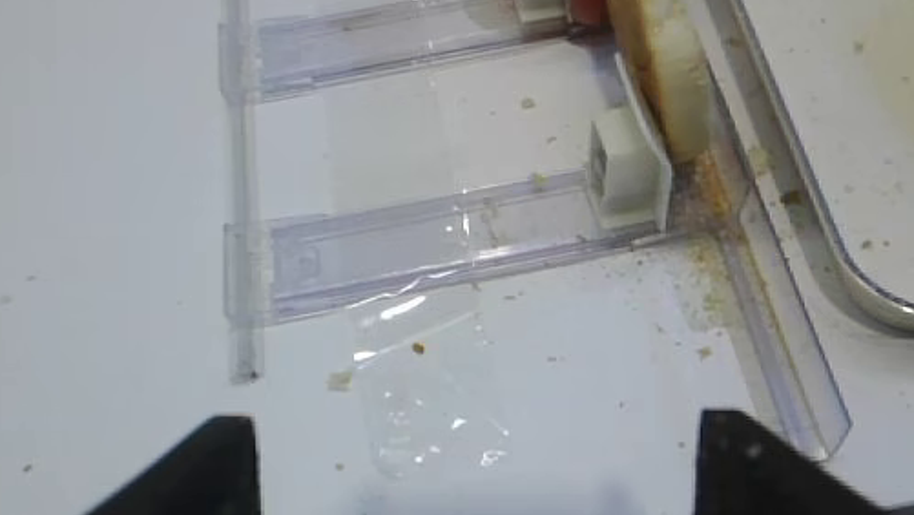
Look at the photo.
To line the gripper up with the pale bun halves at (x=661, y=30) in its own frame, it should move 0.054 m to the right and 0.041 m up.
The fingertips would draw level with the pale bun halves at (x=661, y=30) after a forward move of 0.156 m.
